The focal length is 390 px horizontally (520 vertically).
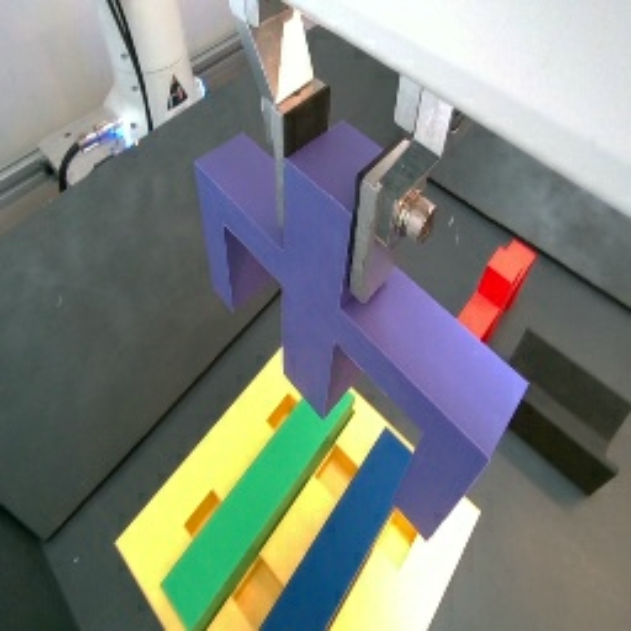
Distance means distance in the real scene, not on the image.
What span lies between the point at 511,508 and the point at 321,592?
0.743ft

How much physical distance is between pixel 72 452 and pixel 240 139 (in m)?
0.326

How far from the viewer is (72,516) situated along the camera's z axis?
39.6 cm

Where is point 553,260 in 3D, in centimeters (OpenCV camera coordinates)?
(36.2, -6.4, 56.4)

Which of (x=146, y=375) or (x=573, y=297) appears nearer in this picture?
(x=146, y=375)

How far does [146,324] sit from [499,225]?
520 mm

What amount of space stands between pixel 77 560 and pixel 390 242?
1.341ft

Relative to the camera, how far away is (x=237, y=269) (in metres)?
0.225

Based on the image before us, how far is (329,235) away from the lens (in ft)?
0.454

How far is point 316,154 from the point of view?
142 mm

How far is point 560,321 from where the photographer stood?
1.673 ft

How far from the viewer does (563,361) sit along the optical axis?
442 millimetres

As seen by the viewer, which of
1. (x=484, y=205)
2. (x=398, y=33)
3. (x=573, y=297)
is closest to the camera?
(x=398, y=33)

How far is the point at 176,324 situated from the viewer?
1.473 feet

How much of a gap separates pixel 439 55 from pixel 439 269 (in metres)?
0.512

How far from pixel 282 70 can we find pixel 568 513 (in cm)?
43.8

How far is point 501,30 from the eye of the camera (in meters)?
0.063

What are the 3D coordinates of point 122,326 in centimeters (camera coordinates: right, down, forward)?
(-20.2, 0.7, 41.6)

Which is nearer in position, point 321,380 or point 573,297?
point 321,380

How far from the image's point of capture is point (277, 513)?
332 millimetres

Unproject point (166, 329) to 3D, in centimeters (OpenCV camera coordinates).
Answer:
(-16.3, 0.9, 44.3)

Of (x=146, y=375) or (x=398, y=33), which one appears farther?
(x=146, y=375)

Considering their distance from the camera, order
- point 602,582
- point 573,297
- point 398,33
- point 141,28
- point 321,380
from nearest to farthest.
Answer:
point 398,33 → point 321,380 → point 602,582 → point 141,28 → point 573,297
